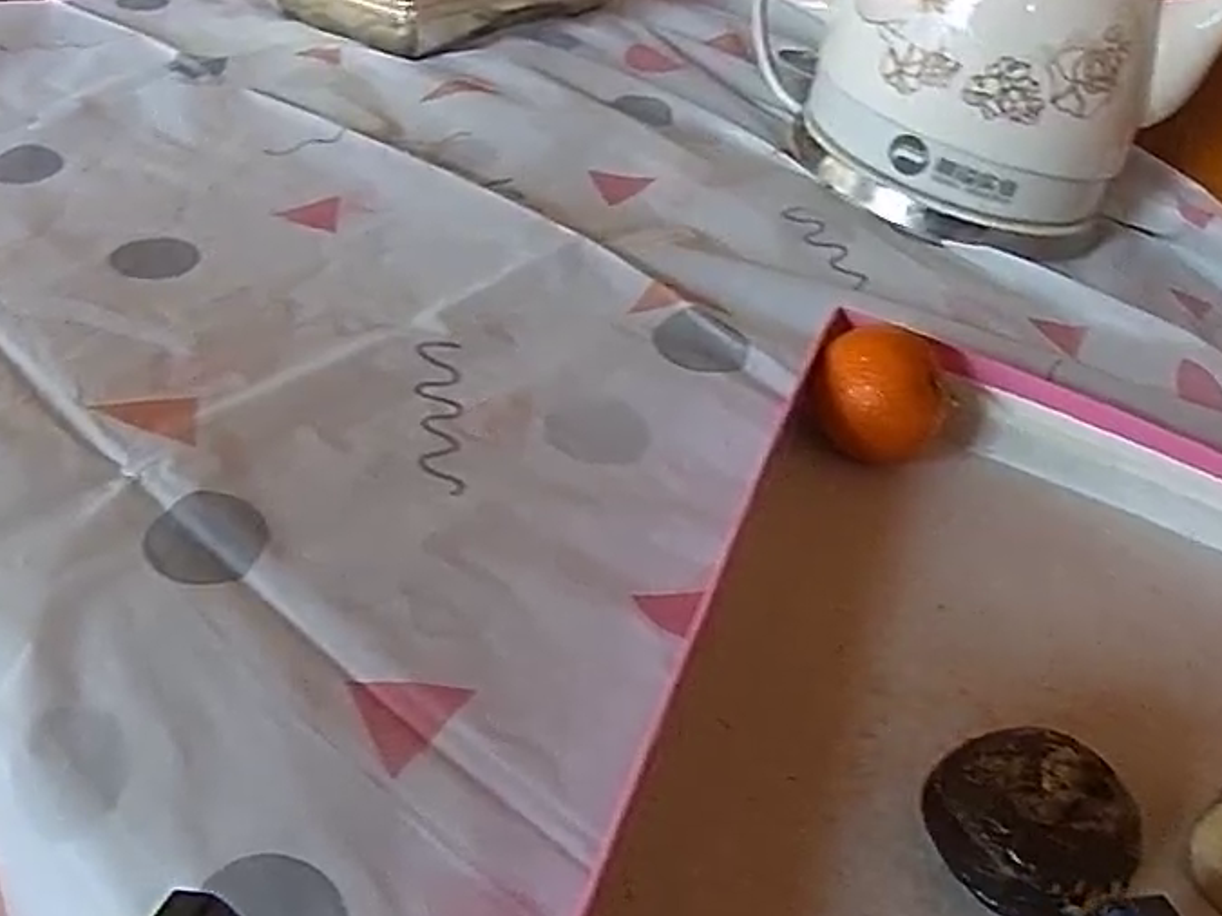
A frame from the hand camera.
> Based on the image, is the orange at (878, 400) more than 1.9 cm across? Yes or no?
yes
> Which way, right or left, should the orange at (878, 400) be shifted to be centred horizontally in the image?
left
